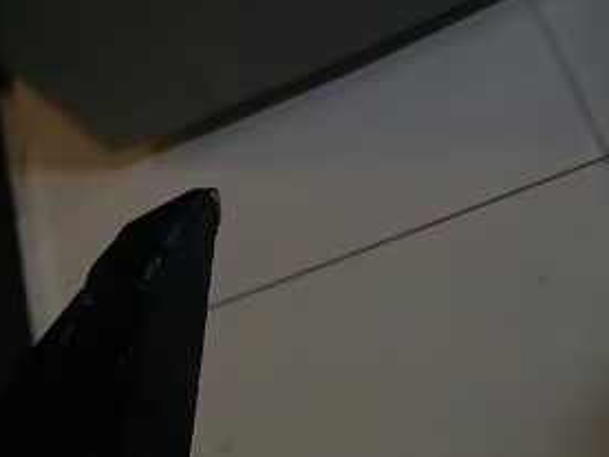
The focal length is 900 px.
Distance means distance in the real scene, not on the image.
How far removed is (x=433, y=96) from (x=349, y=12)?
0.148 meters

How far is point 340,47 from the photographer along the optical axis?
0.859 m

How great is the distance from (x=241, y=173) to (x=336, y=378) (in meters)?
0.235

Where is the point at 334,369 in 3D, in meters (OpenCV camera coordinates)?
(0.028, 0.128, 0.851)

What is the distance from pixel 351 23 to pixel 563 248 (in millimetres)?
285

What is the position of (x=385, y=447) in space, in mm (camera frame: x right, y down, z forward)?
(72, 191, 819)

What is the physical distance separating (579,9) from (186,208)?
86.2cm

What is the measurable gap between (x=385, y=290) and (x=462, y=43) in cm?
26.7

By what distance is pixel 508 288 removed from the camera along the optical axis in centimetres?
82.6

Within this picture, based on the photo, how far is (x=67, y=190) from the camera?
0.976 m

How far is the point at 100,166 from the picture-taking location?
3.209ft

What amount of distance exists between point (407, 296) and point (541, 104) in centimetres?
23.1

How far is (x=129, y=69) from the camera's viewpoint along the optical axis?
80.6 cm

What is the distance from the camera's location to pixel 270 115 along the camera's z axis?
946mm

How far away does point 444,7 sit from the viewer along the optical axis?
85.5cm

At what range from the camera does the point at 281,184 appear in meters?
0.925

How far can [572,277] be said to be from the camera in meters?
0.812

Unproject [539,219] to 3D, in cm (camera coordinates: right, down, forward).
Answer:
(21.9, -0.8, 83.5)
